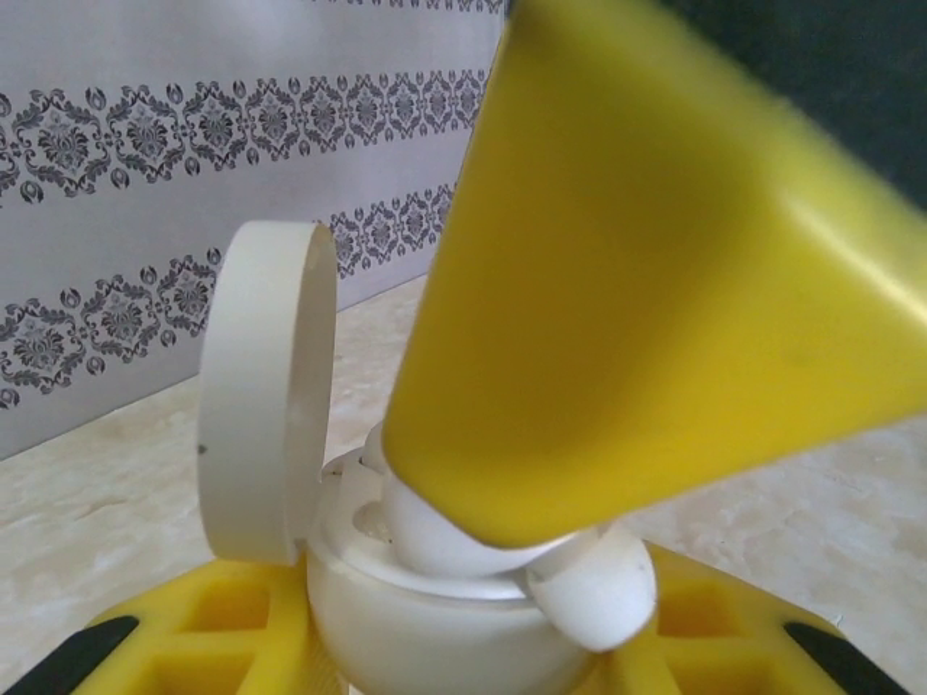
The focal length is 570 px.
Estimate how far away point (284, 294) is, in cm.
5.5
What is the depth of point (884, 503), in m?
0.321
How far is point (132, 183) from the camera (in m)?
0.435
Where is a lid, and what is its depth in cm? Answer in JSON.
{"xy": [268, 348], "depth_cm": 5.3}
